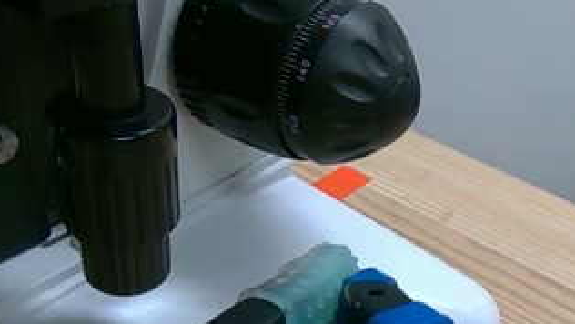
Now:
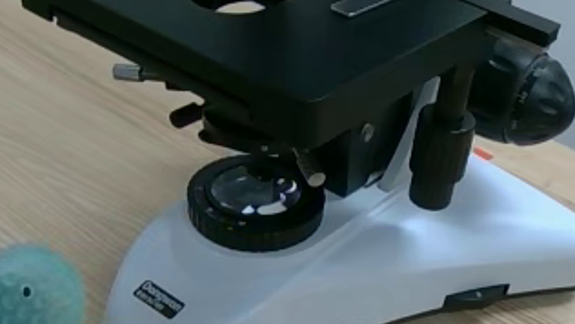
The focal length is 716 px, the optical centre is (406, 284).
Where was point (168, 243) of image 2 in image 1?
out of view
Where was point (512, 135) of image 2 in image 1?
[299, 145]
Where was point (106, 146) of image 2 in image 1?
out of view
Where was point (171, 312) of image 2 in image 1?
out of view
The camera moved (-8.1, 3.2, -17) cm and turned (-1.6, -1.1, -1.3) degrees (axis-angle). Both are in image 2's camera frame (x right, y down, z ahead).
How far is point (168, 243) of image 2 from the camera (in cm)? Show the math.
In image 1: out of view, so can't triangulate
Depth ~ 33.1 cm
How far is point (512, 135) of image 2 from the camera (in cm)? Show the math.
In image 1: (299, 145)
Lens distortion: small
Without the rotation = (299, 145) rotated by (1.6, 1.1, 1.3) degrees = (316, 122)
Disparity in x = 316 - 512 = -196 px
Pixels from centre = 316 - 406 = -90 px
Depth = (focal length * move right - pixels from centre * move ahead) / disparity = (716 * (-8.1) - (-90) * (-17)) / (-196) = (-5799.6 - 1530) / (-196) = -7329.6 / (-196) = 37.4 cm
